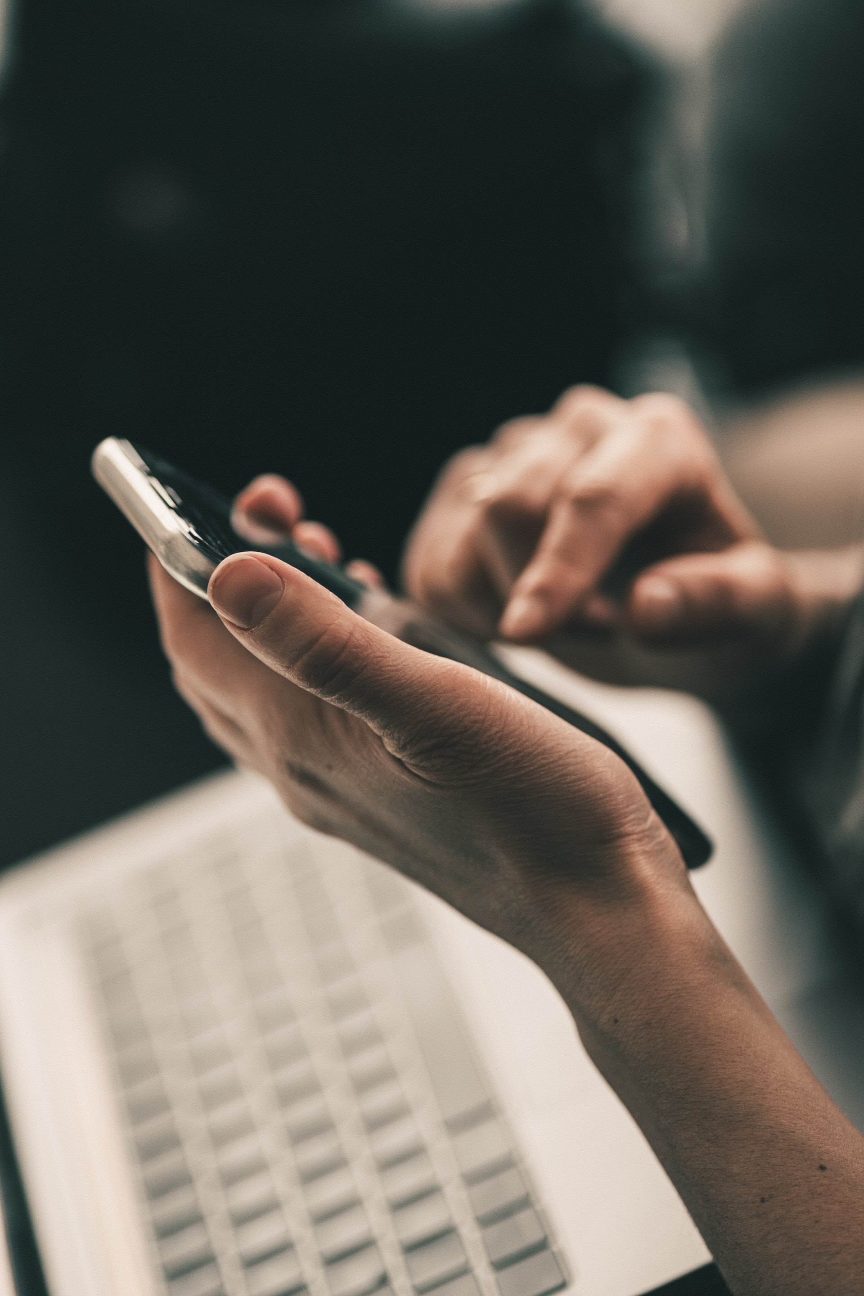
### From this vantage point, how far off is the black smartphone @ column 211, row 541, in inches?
8.5 in

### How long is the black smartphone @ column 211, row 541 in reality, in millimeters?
140 mm

